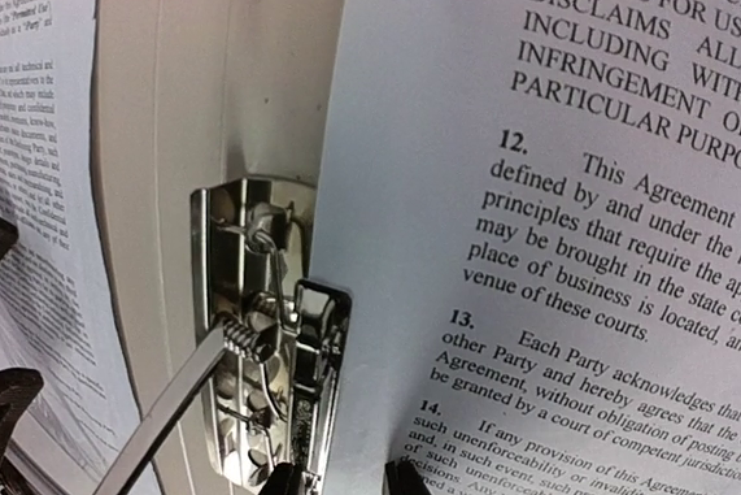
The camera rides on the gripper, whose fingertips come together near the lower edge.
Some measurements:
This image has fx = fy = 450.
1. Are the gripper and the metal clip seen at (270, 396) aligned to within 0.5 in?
No
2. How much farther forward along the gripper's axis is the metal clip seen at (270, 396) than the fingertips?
Roughly 1.0 cm ahead of the tips.
